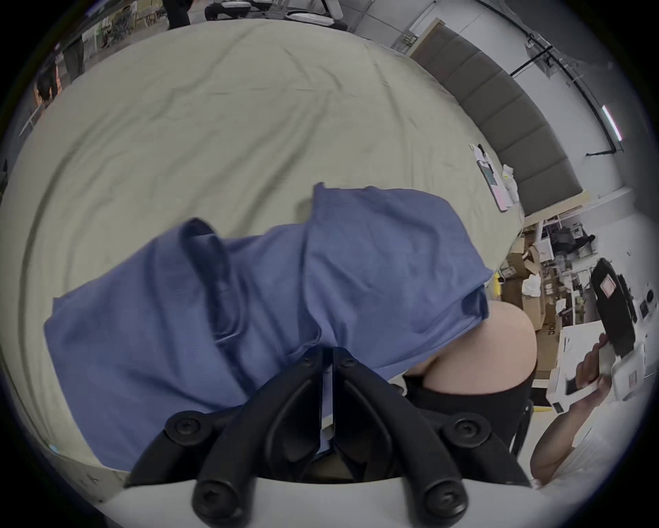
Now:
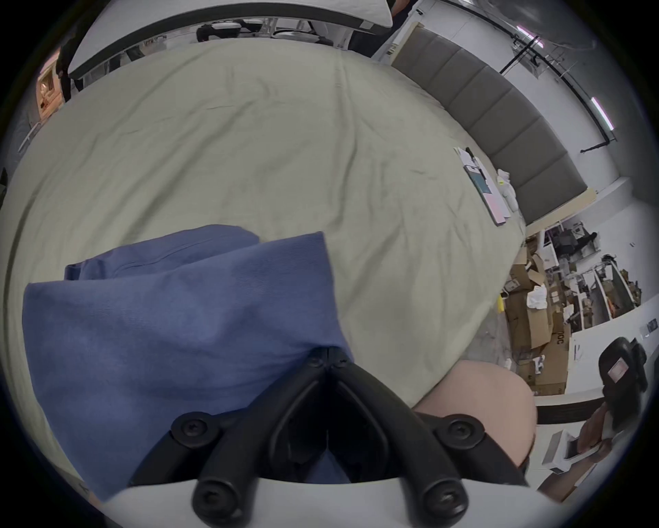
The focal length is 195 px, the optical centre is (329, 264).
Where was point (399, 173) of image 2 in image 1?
[438, 165]
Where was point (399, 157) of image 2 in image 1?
[436, 152]
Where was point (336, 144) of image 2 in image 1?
[399, 138]
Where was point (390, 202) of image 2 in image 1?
[436, 186]
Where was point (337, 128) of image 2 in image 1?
[396, 124]
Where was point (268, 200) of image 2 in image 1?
[373, 174]
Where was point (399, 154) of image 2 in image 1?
[435, 150]
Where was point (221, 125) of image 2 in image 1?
[317, 107]
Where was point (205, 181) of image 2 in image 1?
[326, 151]
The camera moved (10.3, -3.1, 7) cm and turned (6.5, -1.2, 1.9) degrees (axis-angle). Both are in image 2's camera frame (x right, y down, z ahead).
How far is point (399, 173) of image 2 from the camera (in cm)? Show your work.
Same point in image 1: (438, 165)
Lens distortion: too large to triangulate
Estimated depth ≈ 23.0 cm
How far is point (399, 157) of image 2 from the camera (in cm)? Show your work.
Same point in image 1: (436, 152)
Lens distortion: too large to triangulate
Estimated depth ≈ 24.7 cm
